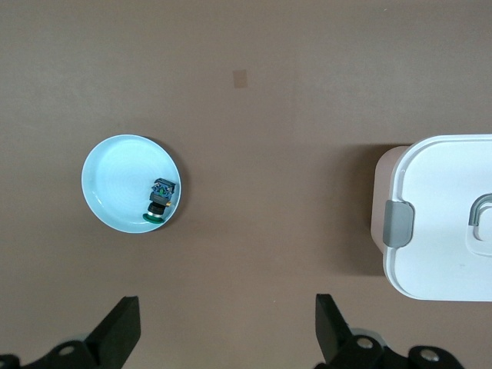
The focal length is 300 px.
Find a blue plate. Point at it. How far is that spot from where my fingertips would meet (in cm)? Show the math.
Where the fingertips would meet: at (229, 300), depth ≈ 16.4 cm
Blue plate: at (121, 168), depth ≈ 56.0 cm
Ahead = object depth − fingertip depth = 56.0 − 16.4 = 39.6 cm
Right of the fingertips ≈ -22.8 cm
Down from the fingertips ≈ -9.8 cm
Distance = √(ahead² + right² + down²) = √(39.6² + (-22.8)² + (-9.8)²) = 46.7 cm
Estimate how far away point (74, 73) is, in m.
0.531
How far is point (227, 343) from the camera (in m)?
0.631
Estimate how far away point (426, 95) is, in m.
0.516
